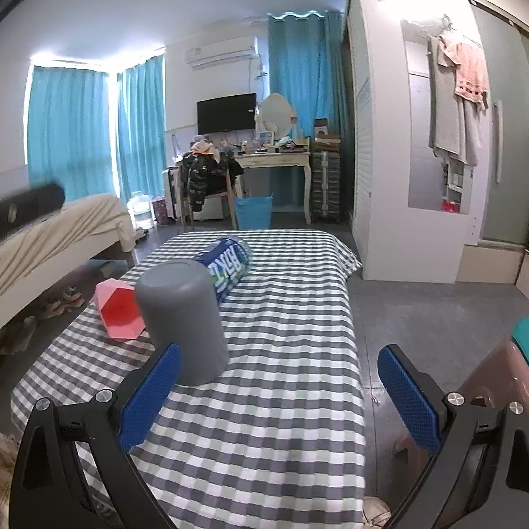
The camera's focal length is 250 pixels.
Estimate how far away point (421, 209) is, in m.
1.15
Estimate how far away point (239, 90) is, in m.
2.31
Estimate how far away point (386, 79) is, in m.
0.87
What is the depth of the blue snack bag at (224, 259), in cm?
35.6
